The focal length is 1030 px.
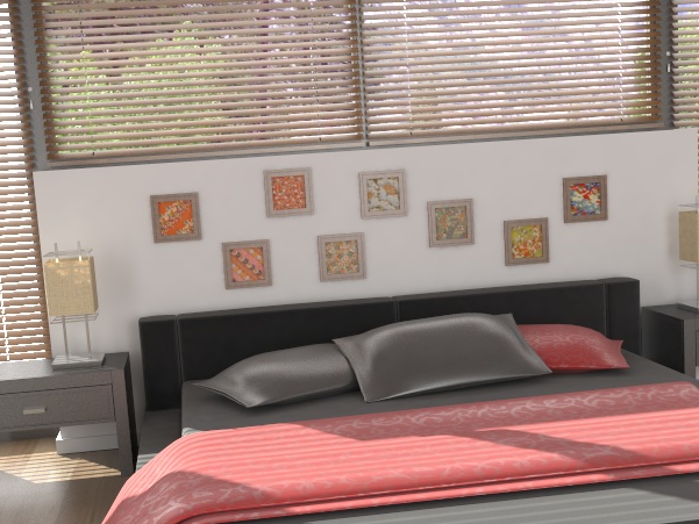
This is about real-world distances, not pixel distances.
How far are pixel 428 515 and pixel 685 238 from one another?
2515 millimetres

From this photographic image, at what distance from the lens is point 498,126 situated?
484 cm

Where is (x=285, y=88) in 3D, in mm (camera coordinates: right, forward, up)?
(-286, 4639, 771)

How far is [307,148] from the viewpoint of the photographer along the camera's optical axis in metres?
4.67

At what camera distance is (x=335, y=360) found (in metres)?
3.84

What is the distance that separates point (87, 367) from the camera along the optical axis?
158 inches

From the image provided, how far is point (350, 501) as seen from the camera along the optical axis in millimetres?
2535

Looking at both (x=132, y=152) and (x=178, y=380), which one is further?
(x=132, y=152)

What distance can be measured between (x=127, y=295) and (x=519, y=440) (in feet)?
6.79

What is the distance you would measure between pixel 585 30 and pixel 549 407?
87.4 inches

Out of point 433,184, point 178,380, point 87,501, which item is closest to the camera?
point 87,501

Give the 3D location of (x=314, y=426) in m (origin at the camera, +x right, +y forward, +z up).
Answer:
(-0.11, 3.22, -0.52)

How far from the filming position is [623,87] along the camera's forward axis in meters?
4.92

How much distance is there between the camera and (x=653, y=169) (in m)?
4.67

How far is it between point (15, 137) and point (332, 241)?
1.47 m

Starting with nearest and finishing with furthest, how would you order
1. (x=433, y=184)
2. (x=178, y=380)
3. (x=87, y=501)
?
(x=87, y=501) → (x=178, y=380) → (x=433, y=184)

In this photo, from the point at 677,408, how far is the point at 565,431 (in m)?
0.49

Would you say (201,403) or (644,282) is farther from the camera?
(644,282)

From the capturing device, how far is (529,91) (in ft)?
16.0

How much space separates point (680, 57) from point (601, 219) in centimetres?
92

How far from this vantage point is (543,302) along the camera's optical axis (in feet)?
14.6

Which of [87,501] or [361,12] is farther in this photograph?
[361,12]

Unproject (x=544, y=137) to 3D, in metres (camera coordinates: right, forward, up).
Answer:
(0.91, 4.89, 0.58)
